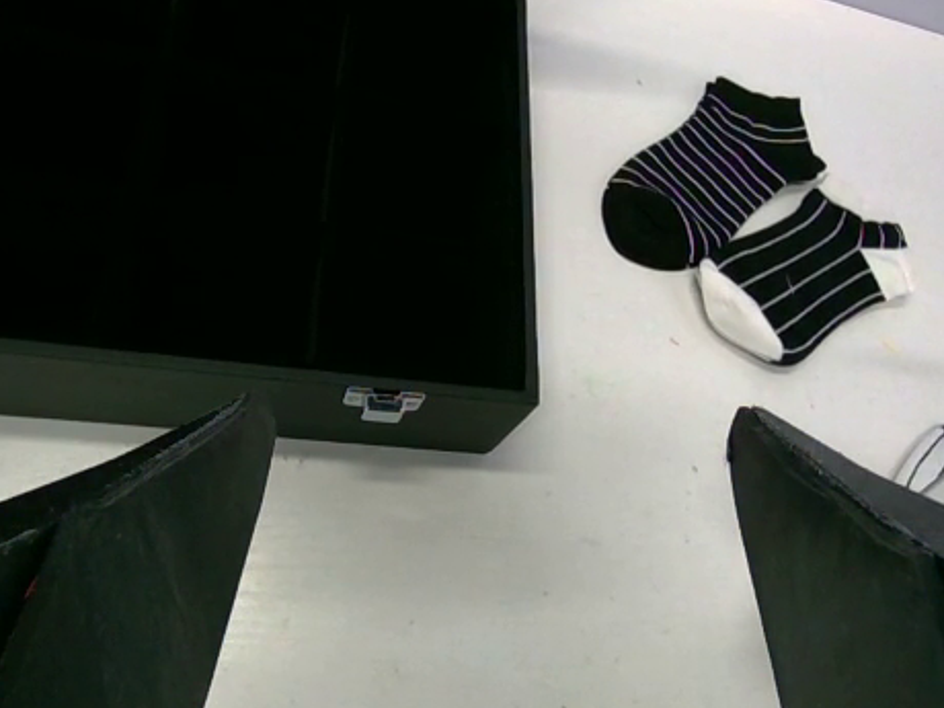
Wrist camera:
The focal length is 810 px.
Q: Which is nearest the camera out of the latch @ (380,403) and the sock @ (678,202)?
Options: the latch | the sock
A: the latch
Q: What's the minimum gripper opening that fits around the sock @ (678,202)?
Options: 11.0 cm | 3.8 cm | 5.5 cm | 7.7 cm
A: 7.7 cm
